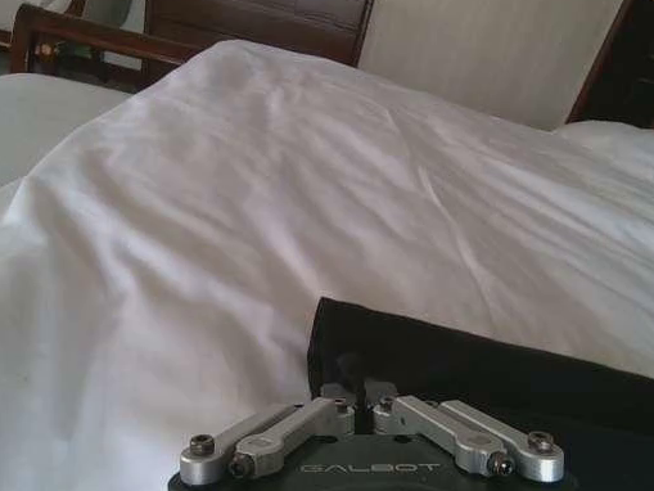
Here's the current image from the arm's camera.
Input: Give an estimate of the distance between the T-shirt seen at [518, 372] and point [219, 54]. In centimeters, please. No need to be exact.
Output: Roughly 109 cm
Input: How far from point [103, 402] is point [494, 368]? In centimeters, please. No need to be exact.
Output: Roughly 20 cm
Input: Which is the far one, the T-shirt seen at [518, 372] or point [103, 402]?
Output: The T-shirt seen at [518, 372]
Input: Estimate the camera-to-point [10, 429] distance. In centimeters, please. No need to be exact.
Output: Roughly 21 cm
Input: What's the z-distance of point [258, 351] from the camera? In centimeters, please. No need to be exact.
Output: Roughly 28 cm
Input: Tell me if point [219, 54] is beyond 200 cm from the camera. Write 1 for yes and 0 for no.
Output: 0
